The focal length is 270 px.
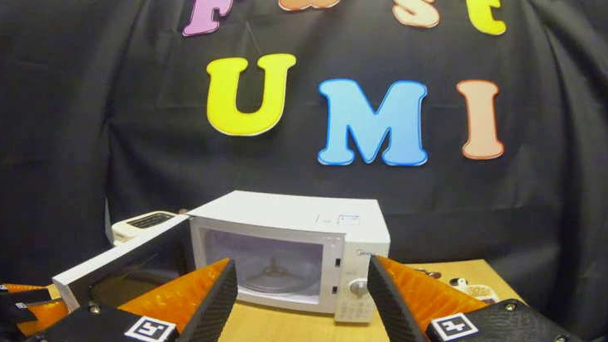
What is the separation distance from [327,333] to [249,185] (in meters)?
0.564

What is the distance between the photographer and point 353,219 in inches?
20.88

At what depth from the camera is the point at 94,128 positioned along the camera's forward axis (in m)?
0.870

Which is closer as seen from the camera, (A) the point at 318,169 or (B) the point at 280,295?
(B) the point at 280,295

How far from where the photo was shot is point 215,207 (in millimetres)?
565

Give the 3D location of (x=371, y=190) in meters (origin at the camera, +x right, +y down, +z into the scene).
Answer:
(0.206, 0.067, 0.787)

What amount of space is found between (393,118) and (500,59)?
519 mm

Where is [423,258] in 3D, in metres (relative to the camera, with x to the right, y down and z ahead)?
(0.386, 0.331, 0.766)

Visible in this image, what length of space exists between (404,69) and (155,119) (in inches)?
36.33

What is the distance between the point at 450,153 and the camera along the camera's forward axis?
743mm

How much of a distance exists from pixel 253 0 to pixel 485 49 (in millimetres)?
897

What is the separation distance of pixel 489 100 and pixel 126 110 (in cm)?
141.0

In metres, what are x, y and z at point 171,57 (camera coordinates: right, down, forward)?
(-0.531, -0.503, 0.875)

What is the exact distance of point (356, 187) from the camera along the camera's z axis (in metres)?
0.794

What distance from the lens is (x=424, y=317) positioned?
0.269ft

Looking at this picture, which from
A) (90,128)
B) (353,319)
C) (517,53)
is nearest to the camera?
(353,319)

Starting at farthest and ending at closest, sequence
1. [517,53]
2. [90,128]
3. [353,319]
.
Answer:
[90,128], [517,53], [353,319]

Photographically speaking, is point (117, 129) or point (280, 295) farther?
point (117, 129)

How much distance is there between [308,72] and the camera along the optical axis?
2.608 feet

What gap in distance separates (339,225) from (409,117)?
0.480m

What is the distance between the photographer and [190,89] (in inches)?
34.05

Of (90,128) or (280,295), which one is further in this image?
(90,128)

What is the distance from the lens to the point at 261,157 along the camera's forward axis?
0.836 metres
